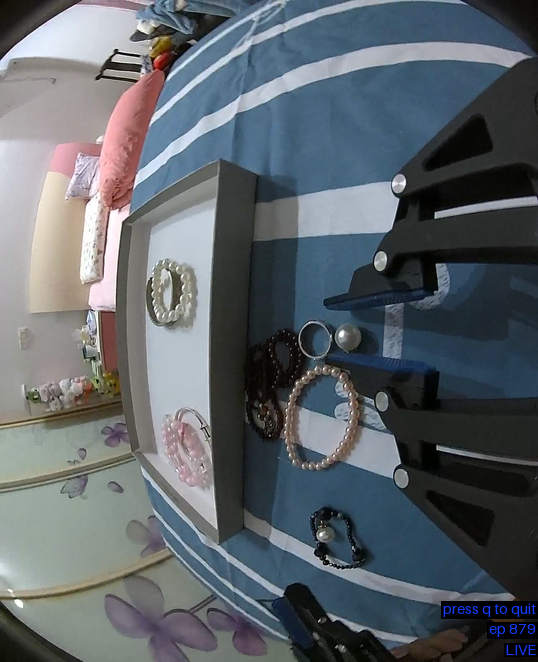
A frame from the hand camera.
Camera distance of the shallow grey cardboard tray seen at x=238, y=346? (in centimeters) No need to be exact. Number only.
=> 17
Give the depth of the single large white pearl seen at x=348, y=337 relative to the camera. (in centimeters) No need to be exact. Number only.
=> 12
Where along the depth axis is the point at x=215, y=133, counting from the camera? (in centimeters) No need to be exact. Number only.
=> 19
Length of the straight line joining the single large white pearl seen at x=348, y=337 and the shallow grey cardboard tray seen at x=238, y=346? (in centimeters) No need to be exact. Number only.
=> 7
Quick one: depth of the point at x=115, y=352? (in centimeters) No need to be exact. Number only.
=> 168
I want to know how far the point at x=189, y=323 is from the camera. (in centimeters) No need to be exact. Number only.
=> 22
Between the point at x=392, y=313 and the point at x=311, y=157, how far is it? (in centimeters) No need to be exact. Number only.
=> 11
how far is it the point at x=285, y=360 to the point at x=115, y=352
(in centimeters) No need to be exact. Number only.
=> 192
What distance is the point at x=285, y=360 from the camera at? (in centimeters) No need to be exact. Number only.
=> 15
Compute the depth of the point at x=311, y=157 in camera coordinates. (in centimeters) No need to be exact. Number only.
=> 13
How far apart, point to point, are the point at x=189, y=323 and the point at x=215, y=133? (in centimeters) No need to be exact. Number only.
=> 19
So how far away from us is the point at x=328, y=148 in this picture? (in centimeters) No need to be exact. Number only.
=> 12
